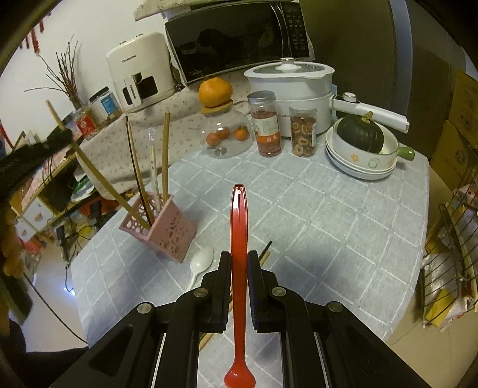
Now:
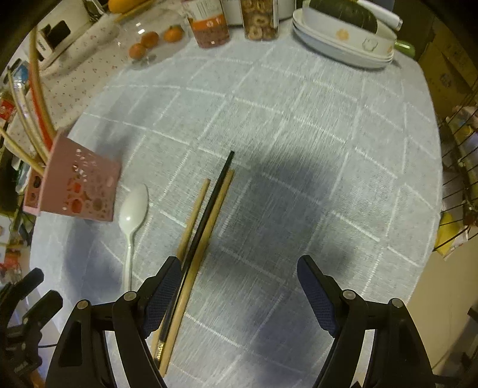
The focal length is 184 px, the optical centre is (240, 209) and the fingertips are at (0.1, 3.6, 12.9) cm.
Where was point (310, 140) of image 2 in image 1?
[318, 239]
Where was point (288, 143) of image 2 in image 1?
[304, 240]
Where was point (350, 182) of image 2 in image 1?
[338, 266]
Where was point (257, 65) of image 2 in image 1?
[296, 180]
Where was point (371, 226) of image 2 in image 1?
[348, 294]
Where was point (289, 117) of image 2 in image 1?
[308, 223]
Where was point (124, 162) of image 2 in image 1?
[198, 228]
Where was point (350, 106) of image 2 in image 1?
[350, 215]
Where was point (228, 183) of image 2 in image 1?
[265, 258]
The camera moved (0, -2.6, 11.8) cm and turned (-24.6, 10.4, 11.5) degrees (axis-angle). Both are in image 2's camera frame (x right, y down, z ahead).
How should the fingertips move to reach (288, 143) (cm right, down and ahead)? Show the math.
Match in image 1: (304, 240)
Lens distortion: too large to triangulate
Depth ~ 16.1 cm
Right of the camera ~ 4.5 cm
Down from the camera ~ -6.2 cm
Offset = (right, down, depth) - fingertips = (4.5, -6.2, 16.1) - (0.1, 3.6, 12.9) = (4.4, -9.8, 3.2) cm
Is that point where the fingertips would close? no
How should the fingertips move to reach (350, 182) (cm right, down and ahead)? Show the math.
Match in image 1: (338, 266)
Lens distortion: too large to triangulate
Depth ~ 14.7 cm
Right of the camera ~ 10.3 cm
Down from the camera ~ -2.5 cm
Offset = (right, down, depth) - fingertips = (10.3, -2.5, 14.7) - (0.1, 3.6, 12.9) = (10.2, -6.1, 1.8) cm
Is that point where the fingertips would close? no
